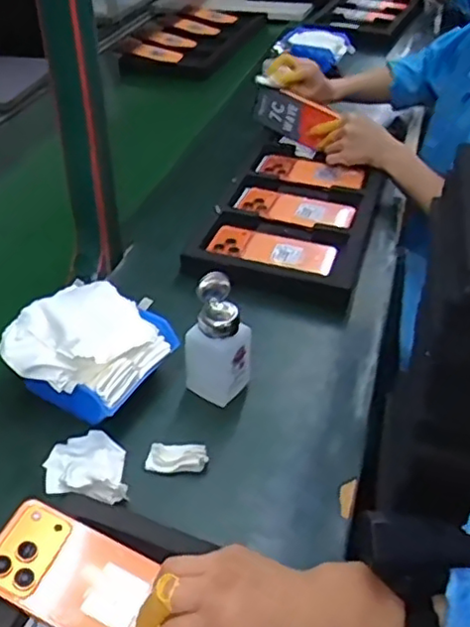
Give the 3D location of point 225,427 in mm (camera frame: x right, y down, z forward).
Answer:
(-10, 114, 649)

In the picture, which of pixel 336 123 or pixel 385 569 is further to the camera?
pixel 336 123

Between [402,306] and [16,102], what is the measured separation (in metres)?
0.83

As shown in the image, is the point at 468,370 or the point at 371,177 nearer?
the point at 468,370

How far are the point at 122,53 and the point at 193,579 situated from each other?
1.36 metres

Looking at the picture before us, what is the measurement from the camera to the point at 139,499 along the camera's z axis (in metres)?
0.57

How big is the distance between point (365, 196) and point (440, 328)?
530 millimetres

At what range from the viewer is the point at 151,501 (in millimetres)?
576

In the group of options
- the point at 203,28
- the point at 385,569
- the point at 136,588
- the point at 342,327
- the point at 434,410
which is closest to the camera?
the point at 385,569

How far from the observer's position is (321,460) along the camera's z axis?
0.63 m

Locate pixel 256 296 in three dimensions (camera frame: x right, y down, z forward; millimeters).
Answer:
(26, -22, 809)

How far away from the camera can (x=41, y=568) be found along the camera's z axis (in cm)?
48.1

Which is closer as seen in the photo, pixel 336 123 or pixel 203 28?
pixel 336 123

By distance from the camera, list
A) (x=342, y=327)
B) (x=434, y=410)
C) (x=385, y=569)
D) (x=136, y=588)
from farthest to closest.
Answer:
1. (x=342, y=327)
2. (x=434, y=410)
3. (x=136, y=588)
4. (x=385, y=569)

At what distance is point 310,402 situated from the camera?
68.5 cm

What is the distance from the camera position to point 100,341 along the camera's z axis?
61.0 centimetres

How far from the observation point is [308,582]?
439mm

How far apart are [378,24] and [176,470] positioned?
1.57m

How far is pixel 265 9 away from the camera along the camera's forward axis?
1866 millimetres

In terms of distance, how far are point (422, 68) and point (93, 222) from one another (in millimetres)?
707

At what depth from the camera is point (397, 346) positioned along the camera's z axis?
3.684 ft

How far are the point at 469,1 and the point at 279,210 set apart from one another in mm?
1131

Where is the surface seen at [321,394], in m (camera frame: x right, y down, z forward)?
(0.092, 0.086, 0.693)
